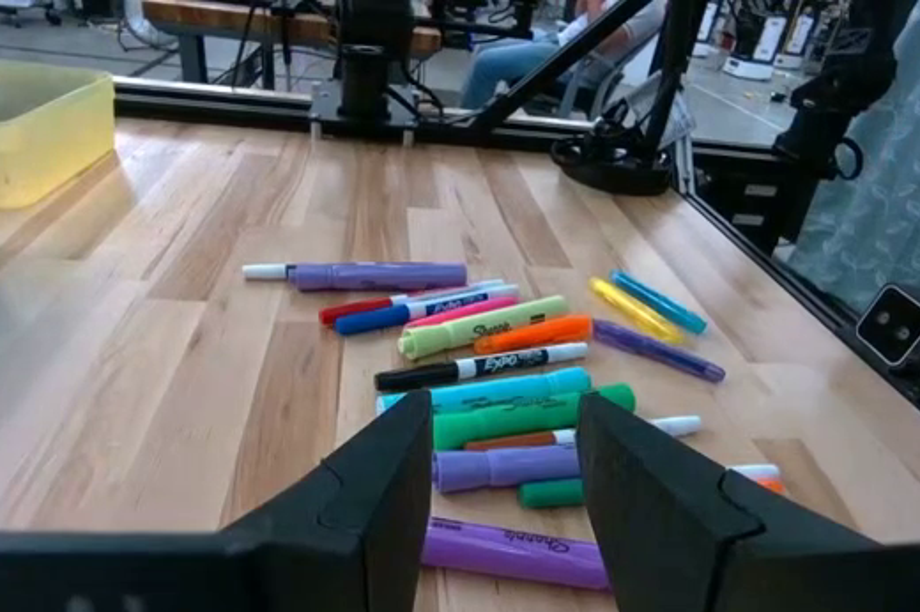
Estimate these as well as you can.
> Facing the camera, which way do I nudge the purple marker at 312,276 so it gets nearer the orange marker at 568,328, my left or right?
Left.
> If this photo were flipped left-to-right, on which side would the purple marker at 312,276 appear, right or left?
Right.
